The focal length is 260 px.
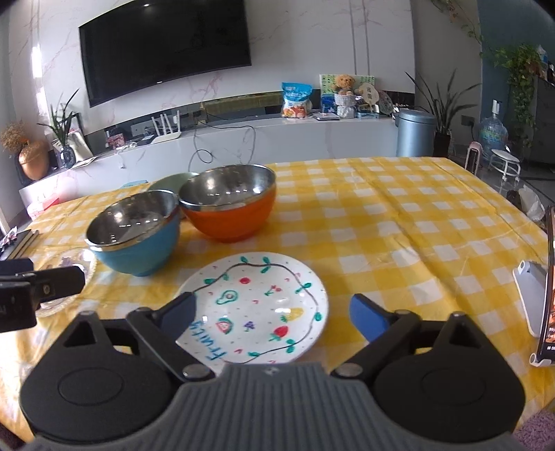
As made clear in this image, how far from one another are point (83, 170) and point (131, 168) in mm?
448

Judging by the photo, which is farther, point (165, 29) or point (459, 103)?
point (459, 103)

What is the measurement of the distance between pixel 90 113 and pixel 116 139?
0.330 metres

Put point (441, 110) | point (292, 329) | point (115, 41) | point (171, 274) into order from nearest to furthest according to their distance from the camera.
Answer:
point (292, 329)
point (171, 274)
point (115, 41)
point (441, 110)

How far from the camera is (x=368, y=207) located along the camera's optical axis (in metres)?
0.369

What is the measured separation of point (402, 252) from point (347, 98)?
1527mm

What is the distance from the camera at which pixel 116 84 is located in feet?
4.384

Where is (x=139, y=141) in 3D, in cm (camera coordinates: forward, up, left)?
(157.2, 64.8, 94.0)

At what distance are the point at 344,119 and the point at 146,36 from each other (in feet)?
4.737

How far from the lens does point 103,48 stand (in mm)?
1159

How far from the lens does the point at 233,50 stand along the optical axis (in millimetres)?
1311

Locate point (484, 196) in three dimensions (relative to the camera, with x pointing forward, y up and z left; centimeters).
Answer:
(37.3, 7.2, -40.5)

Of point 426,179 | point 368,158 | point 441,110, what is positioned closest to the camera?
point 426,179

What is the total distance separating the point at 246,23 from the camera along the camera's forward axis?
47.56 inches

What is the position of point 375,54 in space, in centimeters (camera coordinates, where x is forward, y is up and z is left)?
(140.7, 125.9, -71.5)

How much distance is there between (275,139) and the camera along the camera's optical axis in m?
1.510

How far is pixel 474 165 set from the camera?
1.350m

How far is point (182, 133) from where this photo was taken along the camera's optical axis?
154.1 cm

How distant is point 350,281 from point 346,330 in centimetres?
6.1

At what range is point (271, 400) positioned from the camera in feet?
0.151

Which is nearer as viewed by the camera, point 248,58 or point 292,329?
point 292,329

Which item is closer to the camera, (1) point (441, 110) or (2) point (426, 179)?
(2) point (426, 179)

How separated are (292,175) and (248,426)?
481 mm
